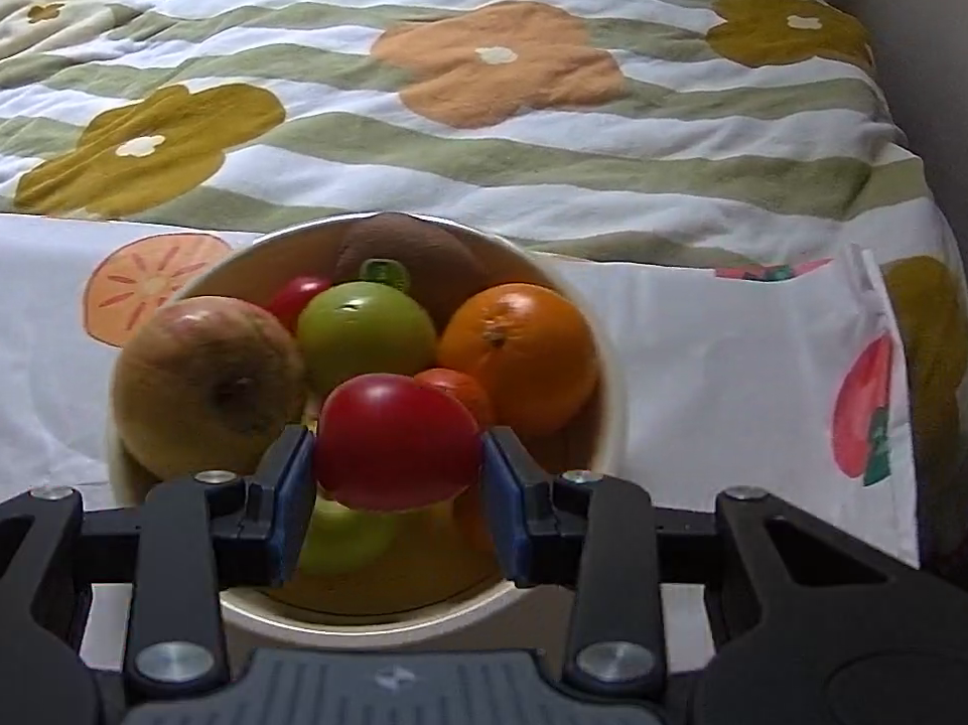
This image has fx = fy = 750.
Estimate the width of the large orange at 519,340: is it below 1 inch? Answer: no
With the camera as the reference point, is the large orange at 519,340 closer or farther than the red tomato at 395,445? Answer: farther
